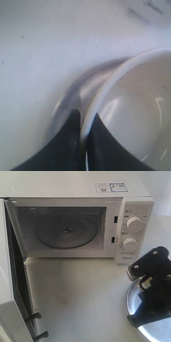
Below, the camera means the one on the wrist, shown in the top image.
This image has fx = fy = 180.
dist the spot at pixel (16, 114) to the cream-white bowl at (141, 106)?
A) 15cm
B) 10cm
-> A)
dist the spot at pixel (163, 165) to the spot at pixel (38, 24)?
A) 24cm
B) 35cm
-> A)
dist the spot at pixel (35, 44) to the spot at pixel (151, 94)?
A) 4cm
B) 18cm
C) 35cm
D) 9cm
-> B)
